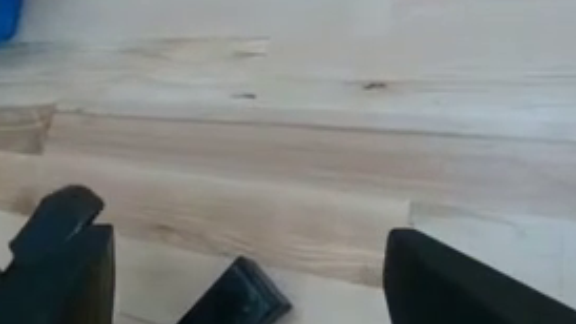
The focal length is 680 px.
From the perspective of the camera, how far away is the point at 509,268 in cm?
32.0

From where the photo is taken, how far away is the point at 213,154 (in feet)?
1.327

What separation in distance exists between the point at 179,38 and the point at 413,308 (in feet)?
1.207

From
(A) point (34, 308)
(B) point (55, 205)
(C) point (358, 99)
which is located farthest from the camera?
(C) point (358, 99)

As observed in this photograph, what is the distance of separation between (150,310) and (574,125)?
24.0 cm

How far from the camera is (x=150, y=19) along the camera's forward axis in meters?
0.458

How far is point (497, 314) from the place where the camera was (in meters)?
0.080

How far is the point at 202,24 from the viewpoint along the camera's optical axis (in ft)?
1.430

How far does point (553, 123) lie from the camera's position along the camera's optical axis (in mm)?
329

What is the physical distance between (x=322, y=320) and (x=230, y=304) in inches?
1.86

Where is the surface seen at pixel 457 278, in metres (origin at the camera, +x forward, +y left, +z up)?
(0.090, -0.021, -0.015)

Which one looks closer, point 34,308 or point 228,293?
point 34,308

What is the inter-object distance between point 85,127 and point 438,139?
237 mm

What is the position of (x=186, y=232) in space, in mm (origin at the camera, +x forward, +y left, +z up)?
(397, 60, -41)

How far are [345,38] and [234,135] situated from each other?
8.4 cm

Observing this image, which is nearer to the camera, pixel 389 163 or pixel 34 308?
pixel 34 308

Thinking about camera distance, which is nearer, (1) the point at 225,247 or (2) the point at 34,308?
(2) the point at 34,308

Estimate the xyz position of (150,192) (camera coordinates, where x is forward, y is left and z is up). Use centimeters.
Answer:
(41.6, 8.6, -1.9)

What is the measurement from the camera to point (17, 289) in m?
0.077

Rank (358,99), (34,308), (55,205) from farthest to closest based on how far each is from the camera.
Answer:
(358,99)
(55,205)
(34,308)

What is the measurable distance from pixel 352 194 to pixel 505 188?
2.87 inches

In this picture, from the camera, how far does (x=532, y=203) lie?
0.324 m

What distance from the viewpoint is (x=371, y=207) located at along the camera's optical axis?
0.354m
